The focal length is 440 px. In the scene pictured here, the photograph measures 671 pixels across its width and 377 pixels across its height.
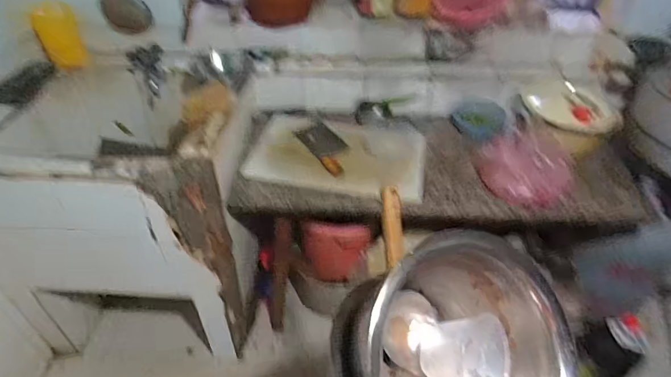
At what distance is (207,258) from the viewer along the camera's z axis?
1091 millimetres

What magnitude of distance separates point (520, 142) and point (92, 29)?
129.4 centimetres

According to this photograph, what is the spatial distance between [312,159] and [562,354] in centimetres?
78.9

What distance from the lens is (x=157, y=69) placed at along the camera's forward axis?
51.75 inches

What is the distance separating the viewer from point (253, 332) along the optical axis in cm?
151.6

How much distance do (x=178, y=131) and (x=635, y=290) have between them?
148.4 cm

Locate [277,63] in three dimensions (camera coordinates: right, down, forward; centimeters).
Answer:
(-17.9, -38.5, 134.1)

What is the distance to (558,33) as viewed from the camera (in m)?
1.293

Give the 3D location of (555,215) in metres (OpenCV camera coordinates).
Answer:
(0.551, 0.068, 1.095)

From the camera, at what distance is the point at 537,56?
134.3 cm

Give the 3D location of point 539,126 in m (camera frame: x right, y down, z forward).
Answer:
(0.499, -0.151, 1.070)

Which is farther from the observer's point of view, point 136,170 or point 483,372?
point 136,170

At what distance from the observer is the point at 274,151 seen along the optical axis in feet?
3.995

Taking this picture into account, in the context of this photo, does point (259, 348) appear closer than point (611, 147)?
No

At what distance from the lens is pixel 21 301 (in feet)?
4.030

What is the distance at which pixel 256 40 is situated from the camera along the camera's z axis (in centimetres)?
136.8

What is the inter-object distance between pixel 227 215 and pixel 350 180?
1.089 ft

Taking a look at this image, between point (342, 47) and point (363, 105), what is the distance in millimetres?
197

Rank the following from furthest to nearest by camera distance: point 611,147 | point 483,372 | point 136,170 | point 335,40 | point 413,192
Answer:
point 335,40 > point 611,147 > point 413,192 > point 136,170 > point 483,372

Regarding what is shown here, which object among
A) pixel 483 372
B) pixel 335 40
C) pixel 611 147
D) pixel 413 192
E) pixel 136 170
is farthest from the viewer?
pixel 335 40

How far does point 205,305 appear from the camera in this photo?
55.53 inches

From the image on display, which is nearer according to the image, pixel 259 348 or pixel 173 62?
pixel 173 62

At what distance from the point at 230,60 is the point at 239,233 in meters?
0.490
